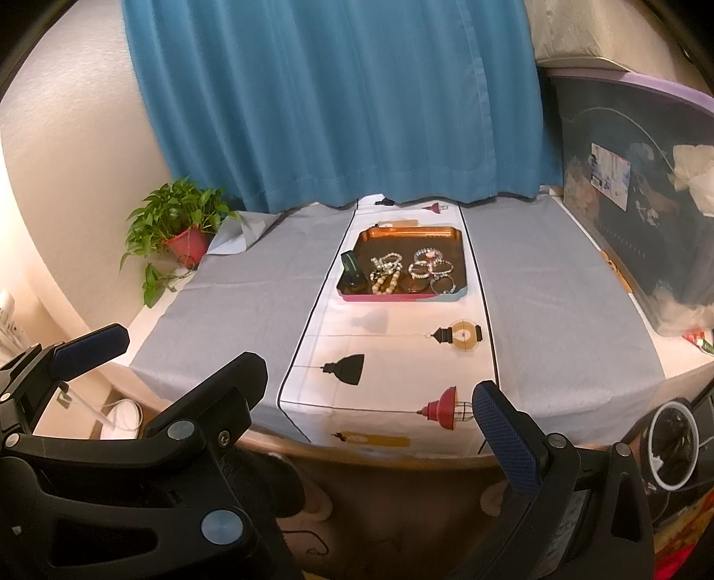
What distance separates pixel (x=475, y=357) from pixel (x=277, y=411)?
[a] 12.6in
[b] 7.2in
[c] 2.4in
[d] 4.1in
[a] 12.6in
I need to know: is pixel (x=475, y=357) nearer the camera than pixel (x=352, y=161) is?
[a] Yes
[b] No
[a] Yes
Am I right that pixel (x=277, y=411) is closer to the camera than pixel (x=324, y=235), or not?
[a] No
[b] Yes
[b] Yes
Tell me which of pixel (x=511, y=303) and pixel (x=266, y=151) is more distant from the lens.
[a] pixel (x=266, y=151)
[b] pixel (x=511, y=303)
[a] pixel (x=266, y=151)
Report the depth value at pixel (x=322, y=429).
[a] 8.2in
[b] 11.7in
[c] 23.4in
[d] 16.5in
[d] 16.5in
